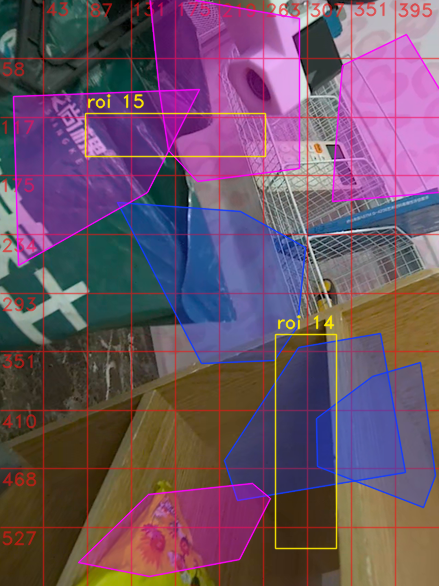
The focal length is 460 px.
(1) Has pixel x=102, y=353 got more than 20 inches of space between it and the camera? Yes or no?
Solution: Yes.
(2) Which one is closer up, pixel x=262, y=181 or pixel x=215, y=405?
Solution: Pixel x=215, y=405.
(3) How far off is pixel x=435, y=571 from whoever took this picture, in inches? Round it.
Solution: Approximately 9 inches.
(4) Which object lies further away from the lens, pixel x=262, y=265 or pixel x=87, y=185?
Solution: Pixel x=262, y=265.
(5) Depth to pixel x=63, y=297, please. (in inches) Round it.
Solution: Approximately 8 inches.
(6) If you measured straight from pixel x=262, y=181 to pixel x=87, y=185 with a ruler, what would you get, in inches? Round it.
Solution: Approximately 17 inches.
